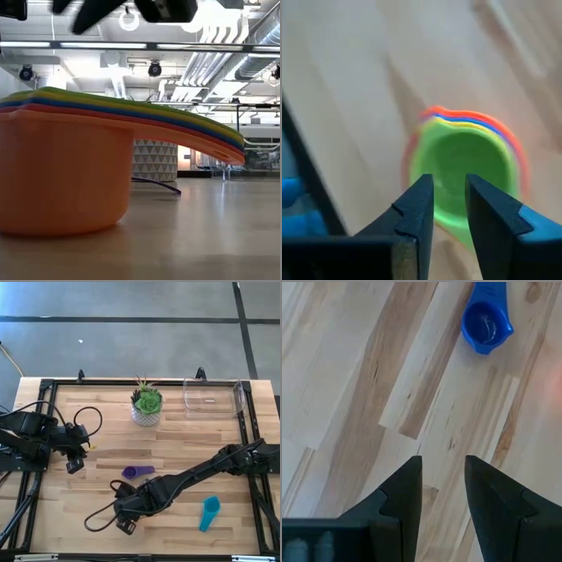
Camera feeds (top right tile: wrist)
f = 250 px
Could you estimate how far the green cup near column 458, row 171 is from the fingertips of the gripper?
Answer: 6.6 cm from the fingertips.
